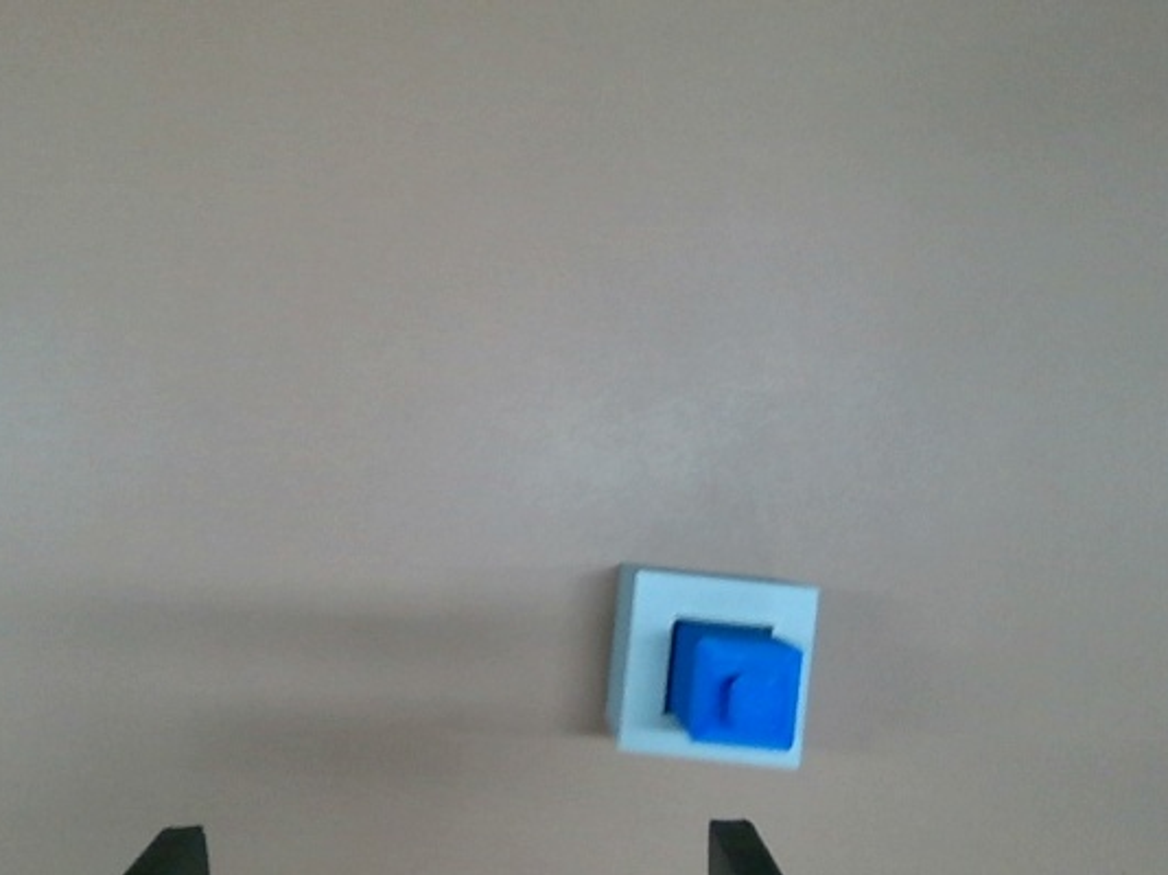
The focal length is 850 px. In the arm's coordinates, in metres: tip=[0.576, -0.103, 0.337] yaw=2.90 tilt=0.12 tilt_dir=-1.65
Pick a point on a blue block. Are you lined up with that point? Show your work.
Blue block: pixel (736, 677)
Going straight down, the gripper lands at: (518, 610)
Gap right in the picture ≈ 0.096 m
Gap up in the picture ≈ -0.016 m
Picture right, in the arm's axes = (cos(yaw), sin(yaw)) = (cos(2.90), sin(2.90)) = (-0.971, 0.239)
Picture up, in the arm's axes = (-sin(yaw), cos(yaw)) = (-0.239, -0.971)
Move = gap right × picture right + gap up × picture up = 0.096 × (-0.971, 0.239) + (-0.016) × (-0.239, -0.971) = (-0.089, 0.038) m
New position = tip + move = (0.576, -0.103) + (-0.089, 0.038) = (0.487, -0.065) m
Distance to move = √((-0.089)² + 0.038²) = 0.097 m
Lined up (within 0.02 m)? 0.097 ≥ 0.02, so no
